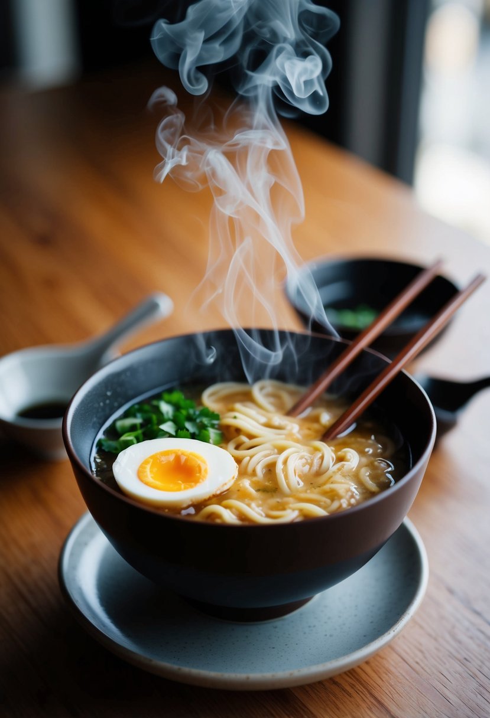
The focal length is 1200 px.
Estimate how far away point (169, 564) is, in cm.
48.9
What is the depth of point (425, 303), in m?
0.761
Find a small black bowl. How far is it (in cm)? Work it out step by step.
Location: (370, 296)
Edges: (286, 289), (444, 303)
Span in the image = √((444 - 286)² + (303 - 289)²) = 159 px
True span ≈ 10.3 cm
Depth = focal length × true span / span in the image = 1200 × 10.3 / 159 = 77.7 cm
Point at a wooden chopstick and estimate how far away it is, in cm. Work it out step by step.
Location: (402, 359)
Edges: (325, 441), (482, 274)
Span in the image = √((482 - 325)² + (441 - 274)²) = 229 px
True span ≈ 10.9 cm
Depth = focal length × true span / span in the image = 1200 × 10.9 / 229 = 57.1 cm
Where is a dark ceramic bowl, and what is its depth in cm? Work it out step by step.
Location: (242, 548)
Edges: (66, 448), (405, 511)
Span in the image = √((405 - 66)² + (511 - 448)²) = 345 px
True span ≈ 14.3 cm
Depth = focal length × true span / span in the image = 1200 × 14.3 / 345 = 49.7 cm
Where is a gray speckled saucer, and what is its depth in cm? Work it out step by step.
Location: (240, 645)
Edges: (77, 614), (407, 620)
Span in the image = √((407 - 77)² + (620 - 614)²) = 330 px
True span ≈ 14.6 cm
Depth = focal length × true span / span in the image = 1200 × 14.6 / 330 = 53.1 cm
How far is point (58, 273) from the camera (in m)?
0.867
